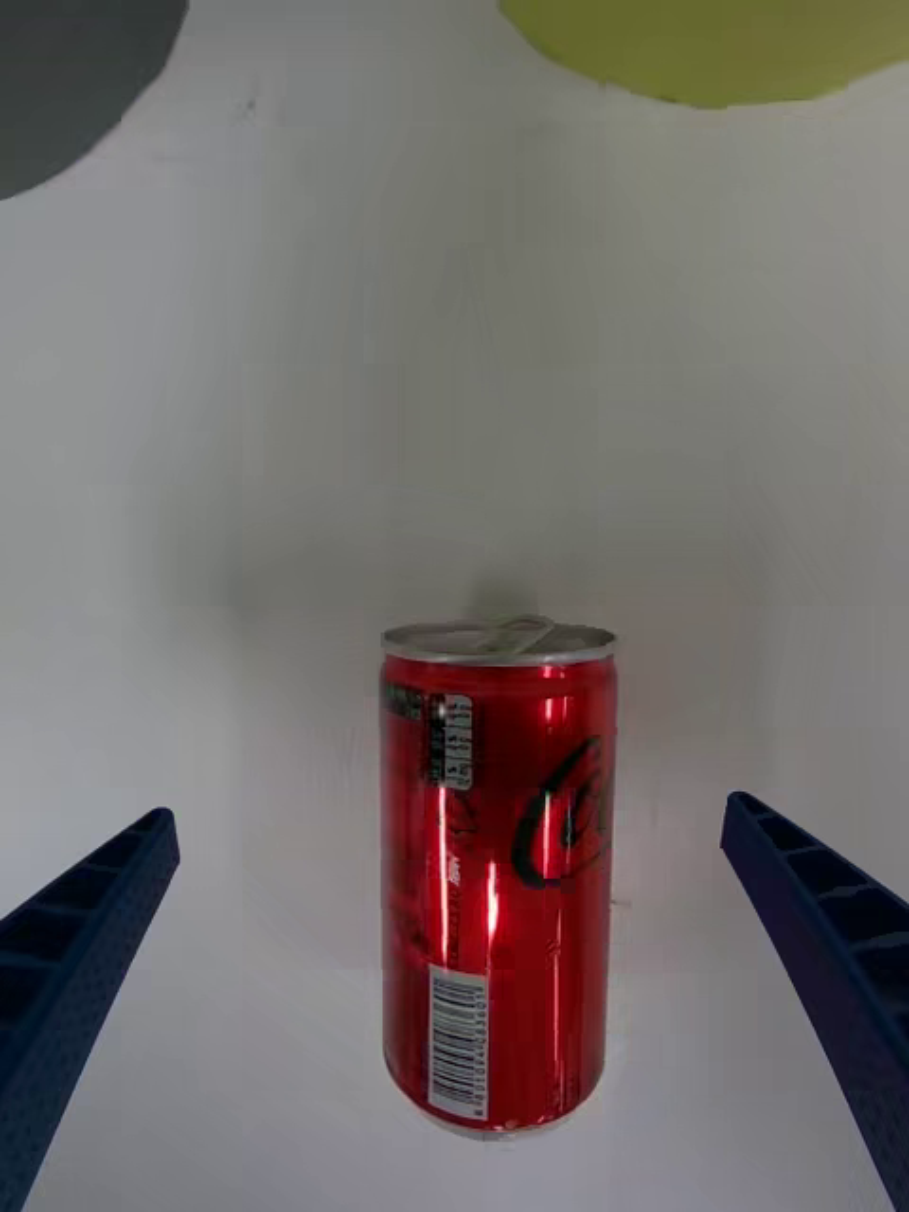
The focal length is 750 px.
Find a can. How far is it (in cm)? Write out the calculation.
Location: (497, 872)
Opposite edges: (381, 876), (610, 876)
Apparent size = 610 − 381 = 229 px
True size ≈ 4.8 cm
Depth = focal length × true size ÷ apparent size = 750 × 4.8 ÷ 229 = 15.7 cm
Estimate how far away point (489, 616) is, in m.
0.190
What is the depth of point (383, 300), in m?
0.184
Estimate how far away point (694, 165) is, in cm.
17.1
